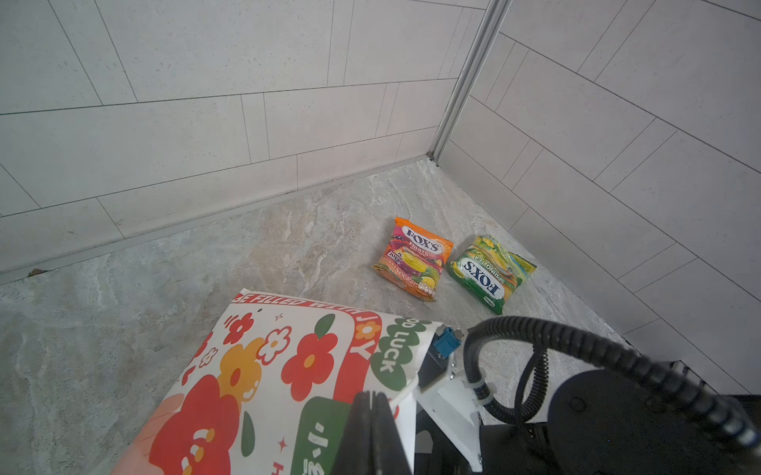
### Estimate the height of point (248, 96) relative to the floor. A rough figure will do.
19 cm

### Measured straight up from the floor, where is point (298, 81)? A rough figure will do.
21 cm

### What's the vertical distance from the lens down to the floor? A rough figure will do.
42 cm

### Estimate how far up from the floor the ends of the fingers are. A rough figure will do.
31 cm

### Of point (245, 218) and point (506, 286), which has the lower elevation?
Point (245, 218)

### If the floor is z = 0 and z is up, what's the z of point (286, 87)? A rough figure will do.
20 cm

